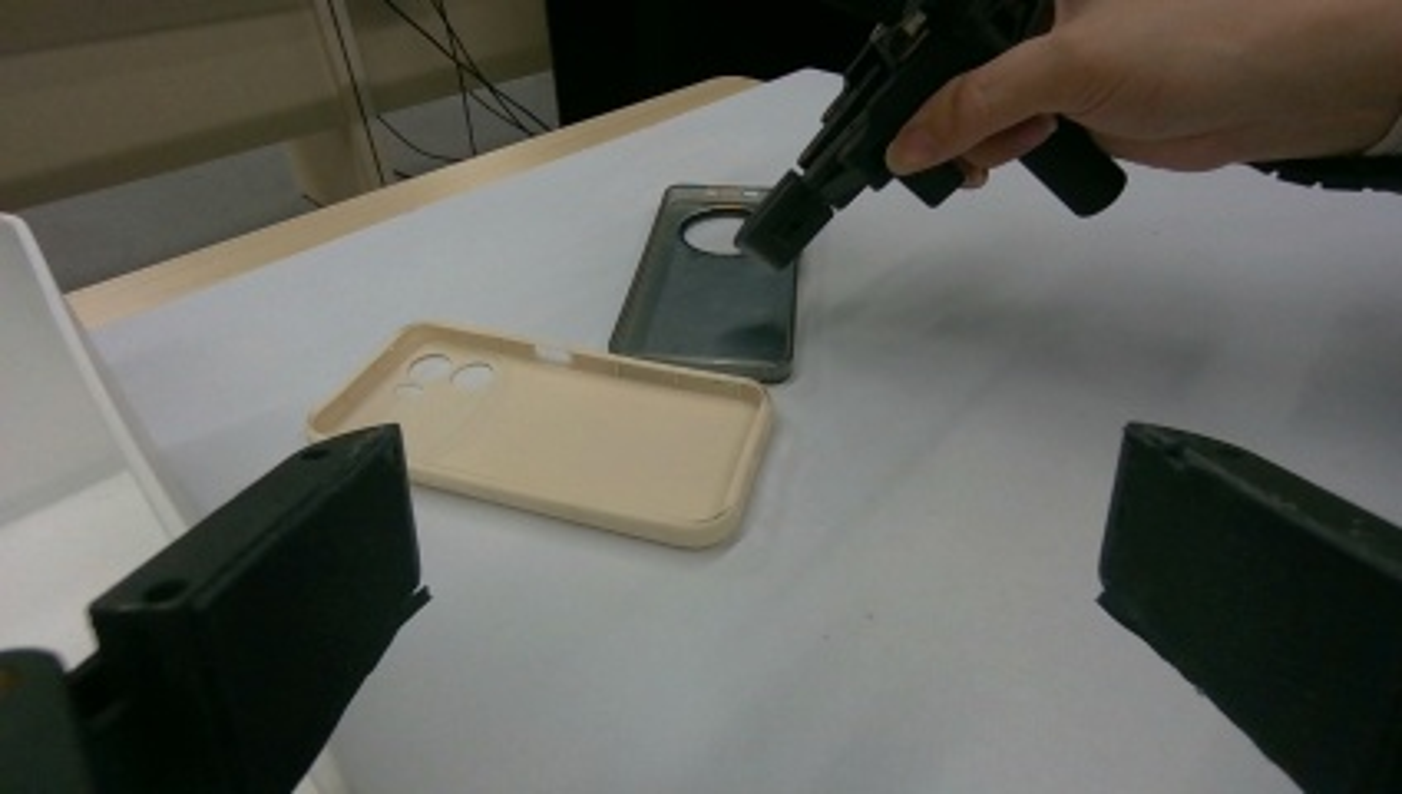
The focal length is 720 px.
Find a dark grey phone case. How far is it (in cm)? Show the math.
Location: (709, 306)
Edges: (642, 261), (794, 290)
Span in pixels = √((794 − 642)² + (290 − 261)²) = 155 px
Physical span ≈ 8.2 cm
Distance = focal length × physical span ÷ span in pixels = 720 × 8.2 ÷ 155 = 38.1 cm
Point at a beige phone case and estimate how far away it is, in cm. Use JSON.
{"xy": [553, 431], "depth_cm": 28.1}
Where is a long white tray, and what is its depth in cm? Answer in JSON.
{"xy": [51, 382], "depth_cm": 23.3}
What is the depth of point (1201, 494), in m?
0.076
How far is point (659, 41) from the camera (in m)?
1.430
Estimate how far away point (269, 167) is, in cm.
226.1
